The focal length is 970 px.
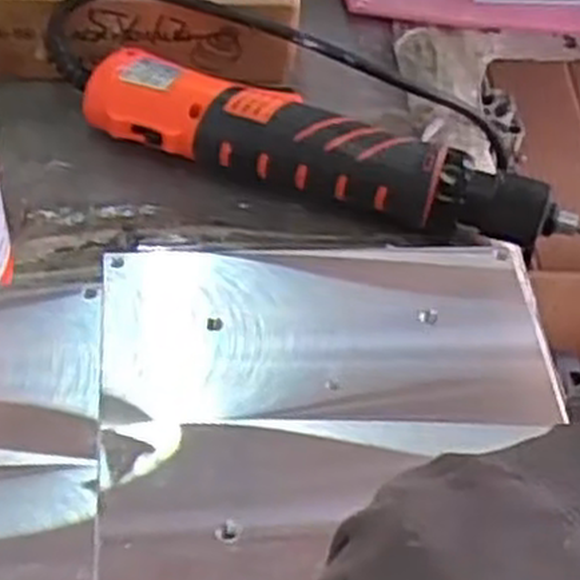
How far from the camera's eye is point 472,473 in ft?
0.82

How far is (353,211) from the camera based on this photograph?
466mm

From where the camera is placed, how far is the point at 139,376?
0.37m

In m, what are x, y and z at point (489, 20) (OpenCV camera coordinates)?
(0.121, -0.164, 0.587)

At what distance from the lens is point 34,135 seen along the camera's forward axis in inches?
19.28

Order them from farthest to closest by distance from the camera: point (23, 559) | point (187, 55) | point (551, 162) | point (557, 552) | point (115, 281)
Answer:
point (551, 162) > point (187, 55) > point (115, 281) > point (23, 559) > point (557, 552)

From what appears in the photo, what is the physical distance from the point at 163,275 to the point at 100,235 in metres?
0.09

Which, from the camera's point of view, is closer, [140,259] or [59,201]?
[140,259]

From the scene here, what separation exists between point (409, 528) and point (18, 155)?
321 mm

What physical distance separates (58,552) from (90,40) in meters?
0.28

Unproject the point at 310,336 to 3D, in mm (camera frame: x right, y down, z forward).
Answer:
(8, 18, 387)

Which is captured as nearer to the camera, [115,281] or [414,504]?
[414,504]

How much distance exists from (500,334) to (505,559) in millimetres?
202

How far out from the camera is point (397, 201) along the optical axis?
0.45 meters

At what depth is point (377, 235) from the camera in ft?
1.52

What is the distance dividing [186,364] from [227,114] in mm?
141

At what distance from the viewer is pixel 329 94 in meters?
0.54

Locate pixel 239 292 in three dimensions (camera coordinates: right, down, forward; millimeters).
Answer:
(-20, 1, 383)

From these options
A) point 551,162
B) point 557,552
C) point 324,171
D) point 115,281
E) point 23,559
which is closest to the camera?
point 557,552

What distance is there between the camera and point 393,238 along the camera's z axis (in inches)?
18.26

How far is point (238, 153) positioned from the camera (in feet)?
1.51

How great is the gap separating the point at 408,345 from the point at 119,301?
117 mm

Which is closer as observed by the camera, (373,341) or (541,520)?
(541,520)
